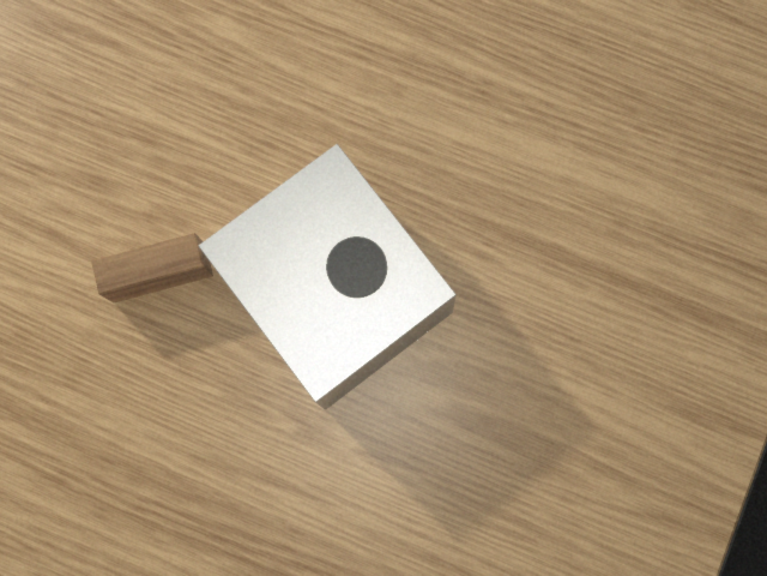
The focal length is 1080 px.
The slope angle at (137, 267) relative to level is 0°.
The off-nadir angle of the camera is 10°.
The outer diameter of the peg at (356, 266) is 0.04 m.
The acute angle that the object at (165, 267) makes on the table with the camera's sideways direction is 15°.
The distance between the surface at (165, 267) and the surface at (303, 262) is 0.10 m.
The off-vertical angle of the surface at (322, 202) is 90°.
